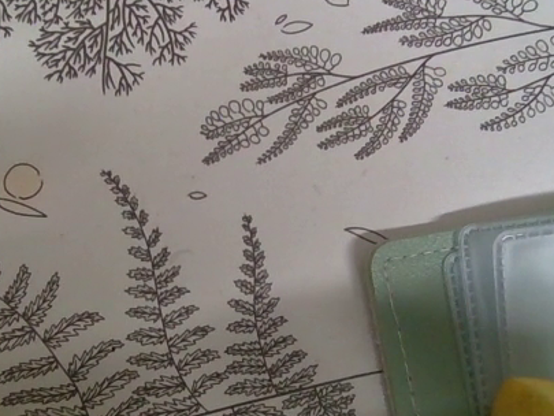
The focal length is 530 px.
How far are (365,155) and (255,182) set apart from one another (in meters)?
0.02

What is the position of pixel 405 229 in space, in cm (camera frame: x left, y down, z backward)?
(-2.4, 0.4, -10.4)

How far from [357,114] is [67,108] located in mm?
57

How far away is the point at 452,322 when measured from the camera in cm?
10.0

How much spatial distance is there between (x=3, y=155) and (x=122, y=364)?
0.05m

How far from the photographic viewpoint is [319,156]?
104 mm

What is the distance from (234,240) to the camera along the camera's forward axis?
3.94 inches

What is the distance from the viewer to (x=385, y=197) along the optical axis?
0.10m

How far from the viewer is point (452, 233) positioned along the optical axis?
0.10 m

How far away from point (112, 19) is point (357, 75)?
0.05 metres

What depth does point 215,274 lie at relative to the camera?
0.324ft

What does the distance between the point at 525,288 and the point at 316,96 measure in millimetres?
53

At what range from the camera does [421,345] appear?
0.10 metres

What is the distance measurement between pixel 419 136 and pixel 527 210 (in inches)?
0.98

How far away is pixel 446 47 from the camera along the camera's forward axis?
0.11 metres

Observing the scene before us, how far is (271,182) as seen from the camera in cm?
10.3

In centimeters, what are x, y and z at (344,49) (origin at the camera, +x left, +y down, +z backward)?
(-1.3, -3.2, -10.8)

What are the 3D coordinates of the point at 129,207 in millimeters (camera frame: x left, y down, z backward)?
(28, 0, -99)
